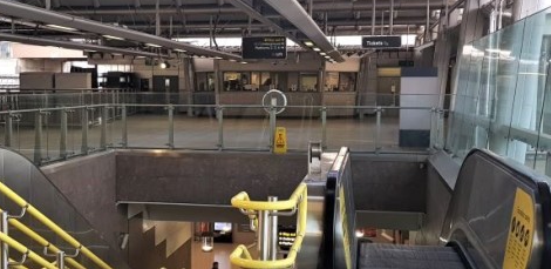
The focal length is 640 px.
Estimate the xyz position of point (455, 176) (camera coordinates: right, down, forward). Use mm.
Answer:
(2876, 682, 10492)

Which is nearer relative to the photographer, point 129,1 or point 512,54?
point 512,54

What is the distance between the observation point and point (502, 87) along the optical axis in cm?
970

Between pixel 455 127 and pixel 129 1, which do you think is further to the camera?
pixel 129 1

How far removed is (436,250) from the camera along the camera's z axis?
7.22 metres

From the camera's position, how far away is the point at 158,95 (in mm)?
26620

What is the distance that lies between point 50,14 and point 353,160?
23.0ft

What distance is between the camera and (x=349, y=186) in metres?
6.70

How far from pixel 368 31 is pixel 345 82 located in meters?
8.94

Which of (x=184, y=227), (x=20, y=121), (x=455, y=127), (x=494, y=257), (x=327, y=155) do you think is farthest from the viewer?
(x=184, y=227)

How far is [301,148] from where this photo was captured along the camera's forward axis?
14.8 m

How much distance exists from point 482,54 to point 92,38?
1627 cm

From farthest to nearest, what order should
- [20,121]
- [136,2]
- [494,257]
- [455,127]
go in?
1. [136,2]
2. [455,127]
3. [20,121]
4. [494,257]

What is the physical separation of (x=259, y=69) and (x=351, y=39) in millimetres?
6472

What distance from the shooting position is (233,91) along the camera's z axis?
36160 millimetres

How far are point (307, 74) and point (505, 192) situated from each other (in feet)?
104

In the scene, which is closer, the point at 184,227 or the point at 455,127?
the point at 455,127

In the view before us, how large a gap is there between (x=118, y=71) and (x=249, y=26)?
17.4m

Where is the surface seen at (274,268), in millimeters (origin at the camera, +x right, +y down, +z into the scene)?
(-4, 660, 3160)

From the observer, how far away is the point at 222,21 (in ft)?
83.7

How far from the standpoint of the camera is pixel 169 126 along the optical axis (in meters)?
15.1

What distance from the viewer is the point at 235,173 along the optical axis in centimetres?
1441

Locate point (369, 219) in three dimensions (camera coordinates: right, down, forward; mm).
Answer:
(2112, 1904, 14569)
